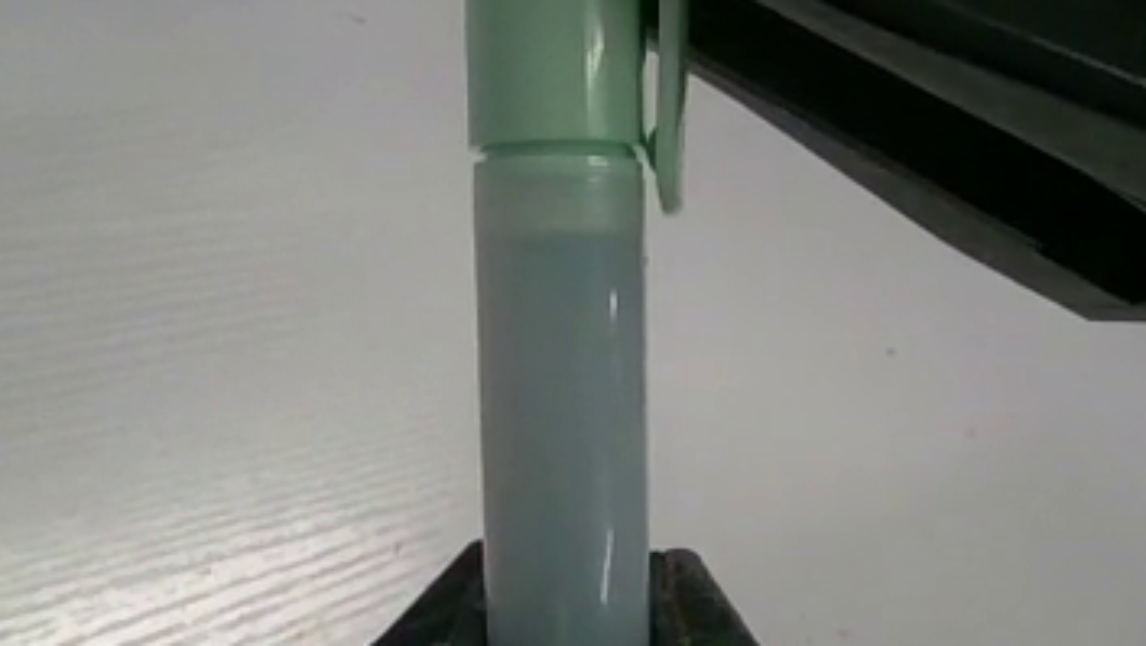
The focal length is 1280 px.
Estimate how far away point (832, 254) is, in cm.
49.7
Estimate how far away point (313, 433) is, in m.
0.339
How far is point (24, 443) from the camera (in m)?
0.298
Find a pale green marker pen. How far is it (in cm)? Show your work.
Location: (553, 21)
Opposite edges: (482, 354), (644, 349)
Span in the image = √((644 - 482)² + (354 - 349)²) = 162 px
True span ≈ 1.3 cm
Distance = focal length × true span / span in the image = 1280 × 1.3 / 162 = 10.3 cm
